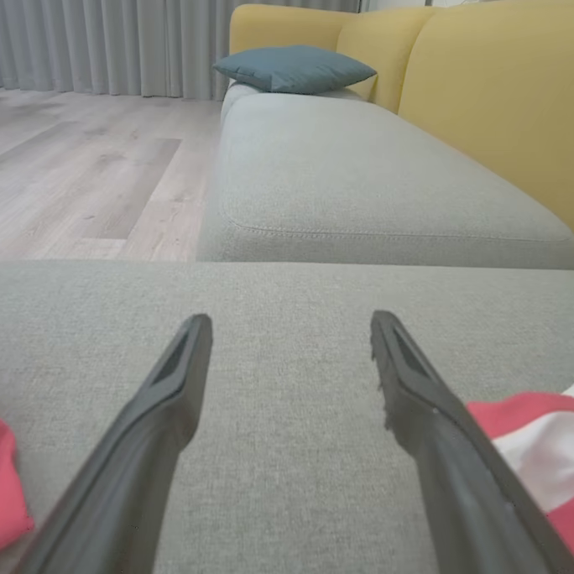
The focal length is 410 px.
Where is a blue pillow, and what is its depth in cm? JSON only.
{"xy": [298, 69], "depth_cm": 146.9}
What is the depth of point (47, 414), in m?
0.208
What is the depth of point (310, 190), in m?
0.583
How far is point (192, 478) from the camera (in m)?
0.182
